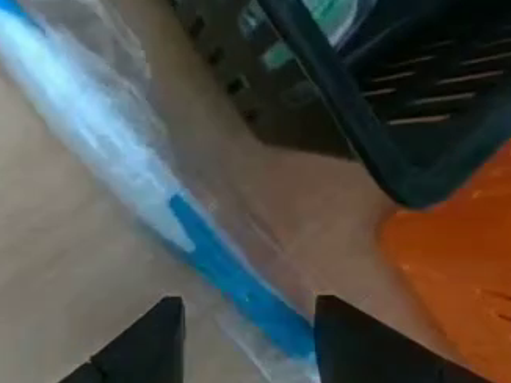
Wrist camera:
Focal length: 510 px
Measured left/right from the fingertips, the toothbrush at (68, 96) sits 0.04 m to the left.
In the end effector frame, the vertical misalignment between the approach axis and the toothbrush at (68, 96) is 0.04 m up.
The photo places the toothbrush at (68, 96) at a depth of 0.11 m.
